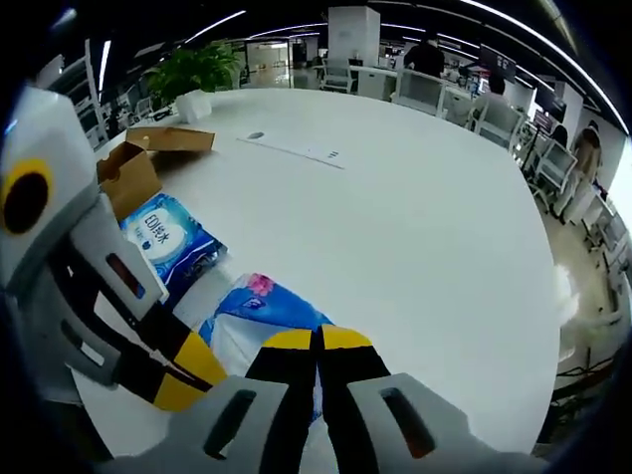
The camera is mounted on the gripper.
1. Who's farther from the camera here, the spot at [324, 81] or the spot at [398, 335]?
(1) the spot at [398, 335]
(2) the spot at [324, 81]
2
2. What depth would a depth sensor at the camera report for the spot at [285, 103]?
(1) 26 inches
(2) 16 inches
1
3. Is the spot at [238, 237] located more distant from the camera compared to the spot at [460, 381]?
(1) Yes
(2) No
1
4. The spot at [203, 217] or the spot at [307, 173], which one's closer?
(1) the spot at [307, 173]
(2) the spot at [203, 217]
2
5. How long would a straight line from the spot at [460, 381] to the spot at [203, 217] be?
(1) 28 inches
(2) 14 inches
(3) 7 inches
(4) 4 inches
2
